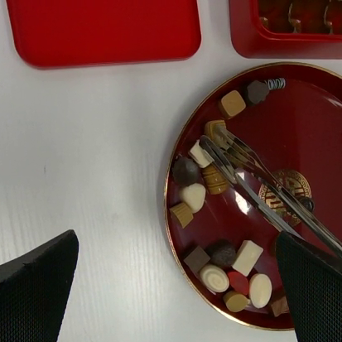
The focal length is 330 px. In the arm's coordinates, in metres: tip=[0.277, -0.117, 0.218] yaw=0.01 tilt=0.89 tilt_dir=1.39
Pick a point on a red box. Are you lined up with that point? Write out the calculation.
Red box: pixel (315, 45)
Where the gripper would land if it went straight down: (134, 215)
Offset right in the picture ≈ 0.188 m
Offset up in the picture ≈ 0.181 m
Picture right, in the arm's axes = (cos(yaw), sin(yaw)) = (cos(0.01), sin(0.01)) = (1.000, 0.010)
Picture up, in the arm's axes = (-sin(yaw), cos(yaw)) = (-0.010, 1.000)
Move = offset right · picture right + offset up · picture up = 0.188 · (1.000, 0.010) + 0.181 · (-0.010, 1.000) = (0.186, 0.183) m
Target = tip + move = (0.277, -0.117) + (0.186, 0.183) = (0.463, 0.066) m
Length of the move = √(0.186² + 0.183²) = 0.261 m
Lined up (within 0.02 m)? 0.261 ≥ 0.02, so no
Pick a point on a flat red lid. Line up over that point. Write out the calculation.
Flat red lid: pixel (104, 29)
Where the gripper would land if it went straight down: (134, 215)
Offset right in the picture ≈ -0.031 m
Offset up in the picture ≈ 0.190 m
Picture right, in the arm's axes = (cos(yaw), sin(yaw)) = (cos(0.01), sin(0.01)) = (1.000, 0.010)
Picture up, in the arm's axes = (-sin(yaw), cos(yaw)) = (-0.010, 1.000)
Move = offset right · picture right + offset up · picture up = -0.031 · (1.000, 0.010) + 0.190 · (-0.010, 1.000) = (-0.033, 0.190) m
Target = tip + move = (0.277, -0.117) + (-0.033, 0.190) = (0.244, 0.073) m
Length of the move = √((-0.033)² + 0.190²) = 0.193 m
Already lined up (within 0.02 m)? 0.193 ≥ 0.02, so no
